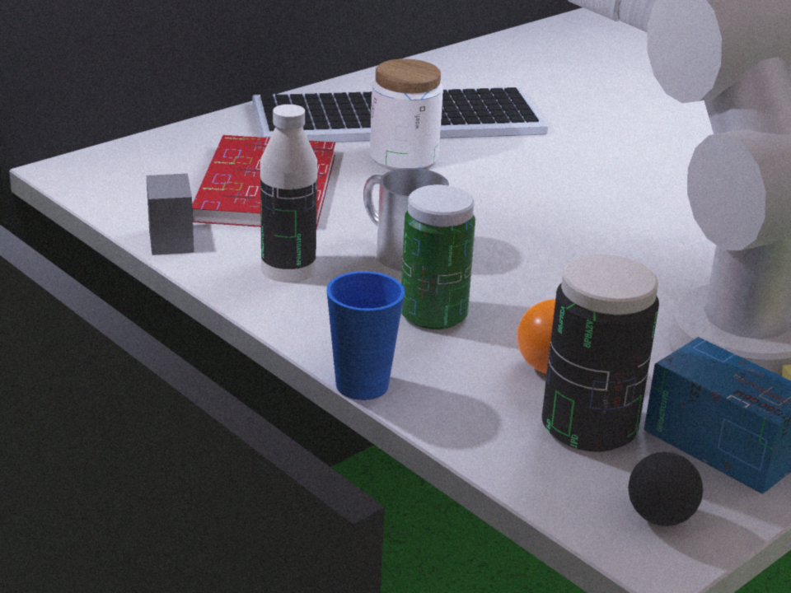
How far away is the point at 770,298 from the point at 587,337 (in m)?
0.231

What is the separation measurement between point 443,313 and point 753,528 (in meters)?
0.360

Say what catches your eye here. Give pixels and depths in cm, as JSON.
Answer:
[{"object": "block", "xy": [170, 214], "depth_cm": 137.0}, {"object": "jar", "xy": [600, 352], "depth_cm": 107.3}]

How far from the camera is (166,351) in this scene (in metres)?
0.759

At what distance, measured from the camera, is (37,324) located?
83.7 cm

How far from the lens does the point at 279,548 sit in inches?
27.46

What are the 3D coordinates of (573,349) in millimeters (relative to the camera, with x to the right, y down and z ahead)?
(142, 43, 1084)

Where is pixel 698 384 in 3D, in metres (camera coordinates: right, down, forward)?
(0.246, 0.071, 1.098)

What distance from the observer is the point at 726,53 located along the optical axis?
1.141 meters

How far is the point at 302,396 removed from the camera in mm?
2065

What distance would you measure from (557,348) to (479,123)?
0.641m

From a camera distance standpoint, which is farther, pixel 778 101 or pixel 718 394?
pixel 778 101

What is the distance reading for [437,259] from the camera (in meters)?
1.242

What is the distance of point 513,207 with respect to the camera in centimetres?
151.9

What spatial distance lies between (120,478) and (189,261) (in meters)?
0.584

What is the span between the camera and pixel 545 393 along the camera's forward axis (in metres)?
1.138

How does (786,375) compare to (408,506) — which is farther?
(408,506)

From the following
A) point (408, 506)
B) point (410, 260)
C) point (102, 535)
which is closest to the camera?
point (102, 535)
